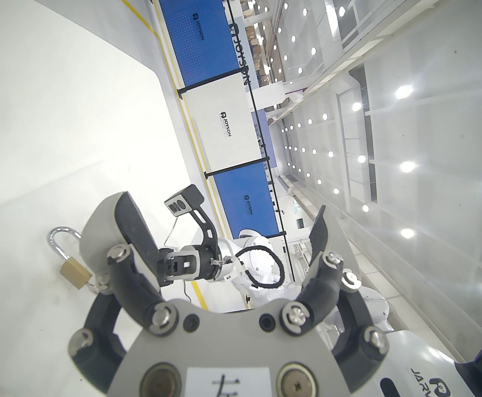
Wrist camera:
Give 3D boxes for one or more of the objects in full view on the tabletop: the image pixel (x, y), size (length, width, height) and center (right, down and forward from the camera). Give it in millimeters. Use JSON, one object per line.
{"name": "brass padlock", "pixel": [78, 275], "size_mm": [83, 32, 29], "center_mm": [-218, 76, 216]}

